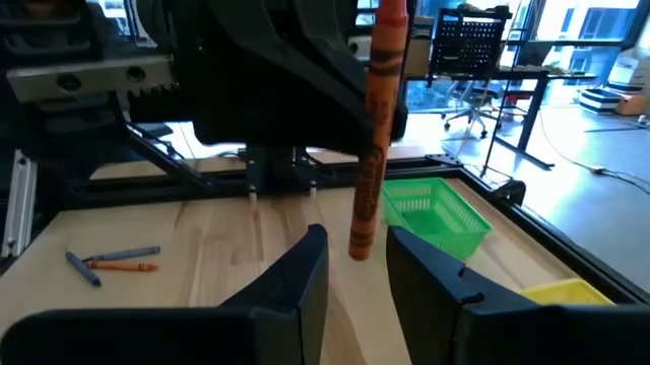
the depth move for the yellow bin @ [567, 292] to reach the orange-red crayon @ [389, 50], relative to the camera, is closer
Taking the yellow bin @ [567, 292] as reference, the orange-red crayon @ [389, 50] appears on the left side in the photo.
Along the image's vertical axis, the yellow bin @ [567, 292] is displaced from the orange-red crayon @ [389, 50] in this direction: down.
